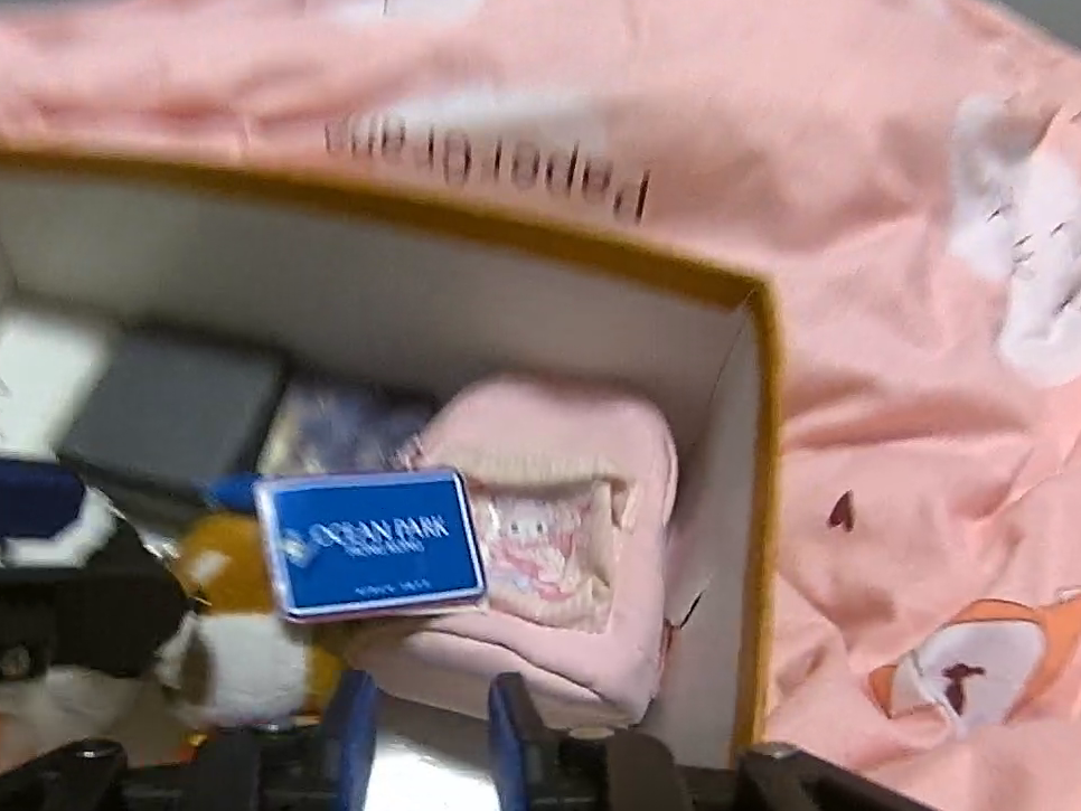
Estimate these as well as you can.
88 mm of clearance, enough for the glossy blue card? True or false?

True

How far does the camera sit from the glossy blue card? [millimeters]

225 mm

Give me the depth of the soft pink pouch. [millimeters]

248 mm

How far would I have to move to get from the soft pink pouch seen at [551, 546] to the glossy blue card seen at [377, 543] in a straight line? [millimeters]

55 mm

